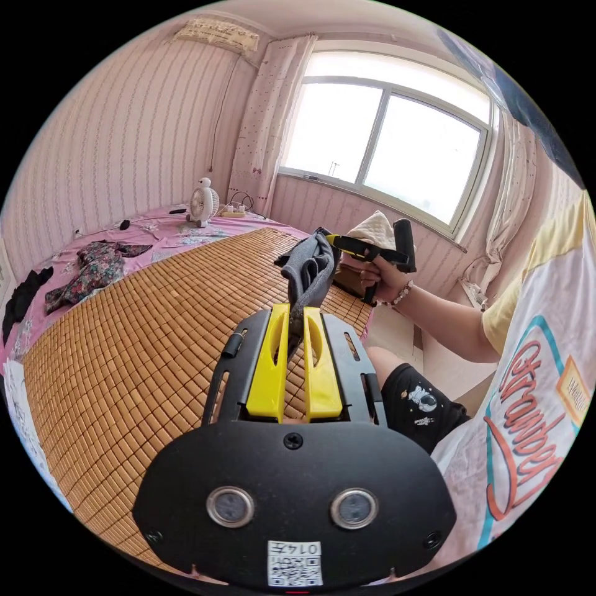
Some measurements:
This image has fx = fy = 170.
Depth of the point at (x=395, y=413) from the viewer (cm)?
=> 28.6 cm
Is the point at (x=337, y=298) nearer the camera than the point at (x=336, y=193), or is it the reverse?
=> The point at (x=337, y=298)
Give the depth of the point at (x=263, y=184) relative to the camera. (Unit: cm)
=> 142.9 cm
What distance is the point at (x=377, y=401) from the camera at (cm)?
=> 6.4 cm
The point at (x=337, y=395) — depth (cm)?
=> 6.6 cm
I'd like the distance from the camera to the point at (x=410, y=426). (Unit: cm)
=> 25.0 cm
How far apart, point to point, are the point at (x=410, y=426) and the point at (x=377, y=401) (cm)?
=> 32.5 cm
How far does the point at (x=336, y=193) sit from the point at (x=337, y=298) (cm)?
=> 120.7 cm
